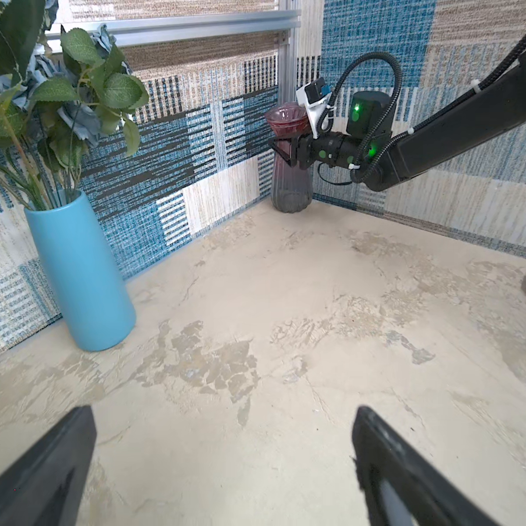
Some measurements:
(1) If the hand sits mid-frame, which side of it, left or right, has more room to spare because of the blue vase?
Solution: Right
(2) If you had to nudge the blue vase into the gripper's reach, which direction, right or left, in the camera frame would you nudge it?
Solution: Right
